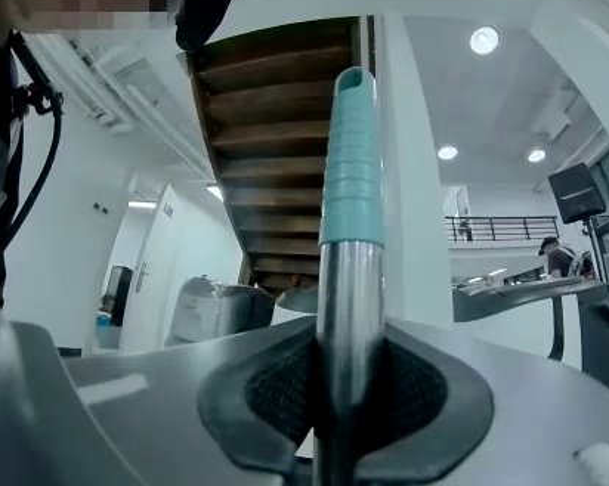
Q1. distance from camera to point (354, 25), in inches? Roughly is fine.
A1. 36 in

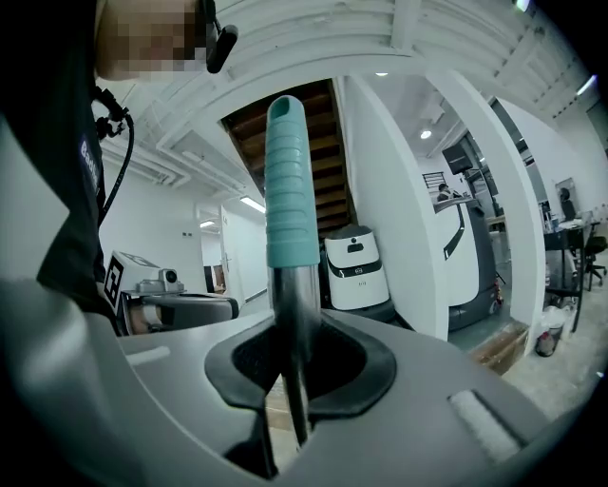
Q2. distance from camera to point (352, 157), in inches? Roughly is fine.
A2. 70 in

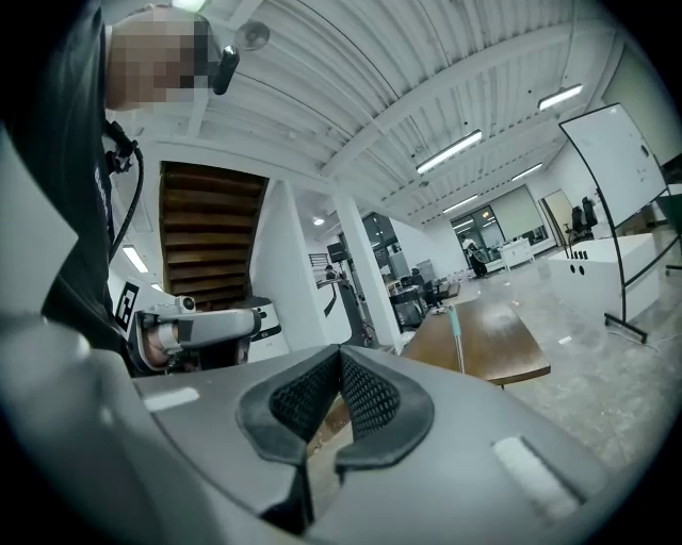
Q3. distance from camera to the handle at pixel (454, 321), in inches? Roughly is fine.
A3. 16 in

